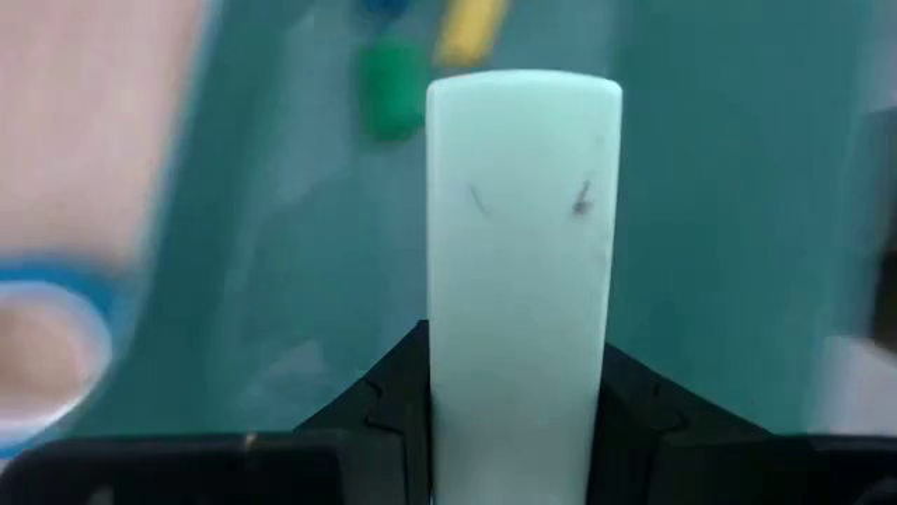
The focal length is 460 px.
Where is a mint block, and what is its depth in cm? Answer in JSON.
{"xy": [522, 267], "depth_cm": 7.3}
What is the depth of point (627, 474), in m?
0.069
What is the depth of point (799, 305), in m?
0.156
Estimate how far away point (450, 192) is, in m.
0.071
